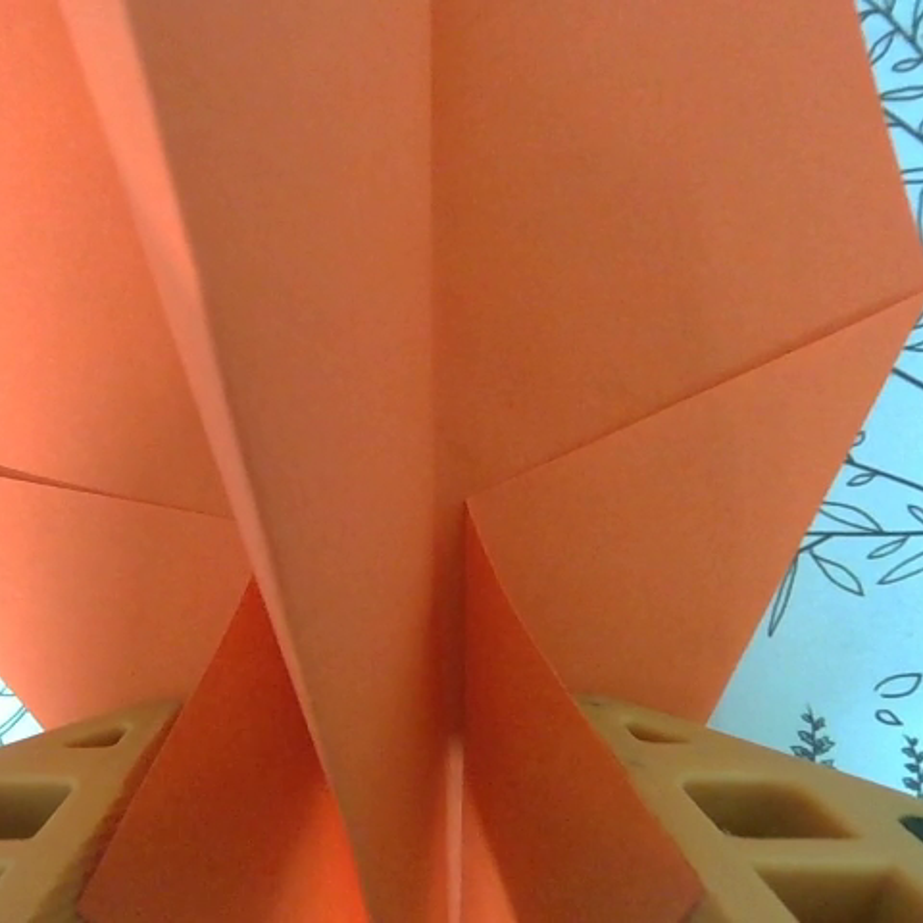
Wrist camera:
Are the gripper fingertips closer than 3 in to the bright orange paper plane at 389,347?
Yes.
